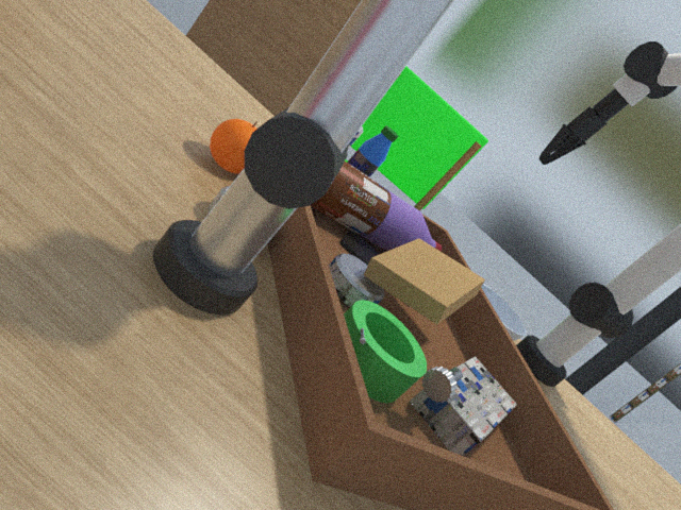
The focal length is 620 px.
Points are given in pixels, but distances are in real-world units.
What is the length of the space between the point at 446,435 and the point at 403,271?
0.218 metres

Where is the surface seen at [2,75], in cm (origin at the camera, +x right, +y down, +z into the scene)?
(-36.3, -19.3, 66.2)

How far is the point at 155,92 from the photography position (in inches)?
35.85

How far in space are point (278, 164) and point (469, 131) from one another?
1740 millimetres

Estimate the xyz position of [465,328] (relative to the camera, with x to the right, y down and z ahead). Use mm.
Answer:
(204, 121, 1007)

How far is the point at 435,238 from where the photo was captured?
1.161m

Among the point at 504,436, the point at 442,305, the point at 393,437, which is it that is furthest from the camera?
the point at 504,436

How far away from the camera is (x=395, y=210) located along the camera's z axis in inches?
39.05

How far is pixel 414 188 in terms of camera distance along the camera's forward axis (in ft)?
7.409

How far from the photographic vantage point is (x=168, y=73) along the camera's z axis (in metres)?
1.004

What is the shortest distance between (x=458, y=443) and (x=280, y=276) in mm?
282

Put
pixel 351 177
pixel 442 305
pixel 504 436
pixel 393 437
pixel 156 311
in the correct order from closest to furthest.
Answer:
pixel 393 437 < pixel 156 311 < pixel 442 305 < pixel 504 436 < pixel 351 177

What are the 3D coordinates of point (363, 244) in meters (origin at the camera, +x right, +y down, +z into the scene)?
(0.037, -0.016, 0.998)

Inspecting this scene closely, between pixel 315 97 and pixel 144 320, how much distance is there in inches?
9.49

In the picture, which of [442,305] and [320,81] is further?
[442,305]

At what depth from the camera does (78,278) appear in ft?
1.681

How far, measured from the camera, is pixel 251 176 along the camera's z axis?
538 mm

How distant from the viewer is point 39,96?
0.684 metres

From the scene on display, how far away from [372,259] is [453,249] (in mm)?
339

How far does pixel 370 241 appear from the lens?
1060 mm

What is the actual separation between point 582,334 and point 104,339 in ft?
2.905

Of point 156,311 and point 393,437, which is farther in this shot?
point 156,311
